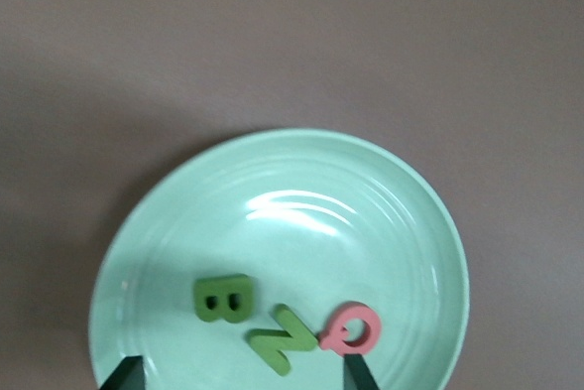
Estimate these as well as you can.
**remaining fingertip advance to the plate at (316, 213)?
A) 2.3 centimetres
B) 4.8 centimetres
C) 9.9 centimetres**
B

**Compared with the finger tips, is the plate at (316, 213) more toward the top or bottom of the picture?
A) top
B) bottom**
A

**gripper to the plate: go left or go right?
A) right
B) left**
A

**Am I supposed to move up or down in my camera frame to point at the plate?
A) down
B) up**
B

